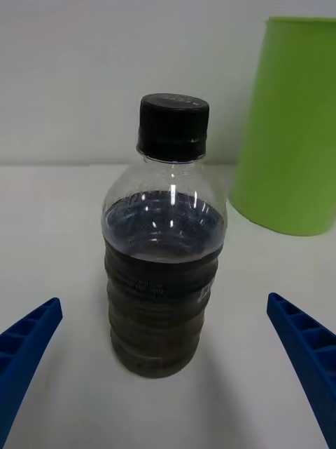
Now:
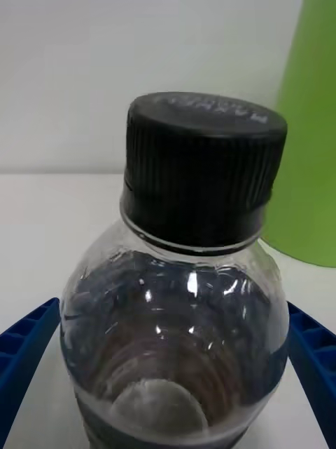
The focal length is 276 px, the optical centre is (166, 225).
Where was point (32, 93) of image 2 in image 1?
[50, 96]
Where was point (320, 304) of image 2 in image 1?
[285, 260]
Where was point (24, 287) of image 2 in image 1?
[51, 247]
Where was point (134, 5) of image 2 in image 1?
[136, 24]
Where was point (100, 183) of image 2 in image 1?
[106, 172]
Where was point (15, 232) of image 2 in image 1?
[38, 209]
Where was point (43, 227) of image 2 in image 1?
[61, 206]
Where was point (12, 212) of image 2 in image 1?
[34, 194]
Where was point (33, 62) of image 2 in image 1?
[52, 69]
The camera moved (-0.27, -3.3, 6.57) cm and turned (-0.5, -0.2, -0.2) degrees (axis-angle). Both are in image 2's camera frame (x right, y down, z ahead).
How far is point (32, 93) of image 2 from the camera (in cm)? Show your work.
Match in image 1: (50, 96)
Lens distortion: small
With the camera's turn undone = (50, 96) rotated by (0.5, 0.2, 0.2) degrees = (51, 93)
Shift in x = 51 - 32 = 19 px
Pixels from centre = 51 - 166 = -115 px
Depth = (focal length * move right - pixels from centre * move ahead) / shift = (276 * (-0.27) - (-115) * 6.57) / 19 = (-74.52 - (-755.55)) / 19 = 681.03 / 19 = 35.8 cm
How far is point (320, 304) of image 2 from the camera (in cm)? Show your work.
Match in image 1: (285, 260)
Lens distortion: small
With the camera's turn undone = (285, 260) rotated by (0.5, 0.2, 0.2) degrees = (286, 258)
Shift in y = 258 - 304 = -46 px
Pixels from centre = 258 - 225 = 33 px
Depth = (focal length * move down - pixels from centre * move ahead) / shift = (276 * (-3.3) - 33 * 6.57) / (-46) = (-910.8 - 216.81) / (-46) = -1127.61 / (-46) = 24.5 cm
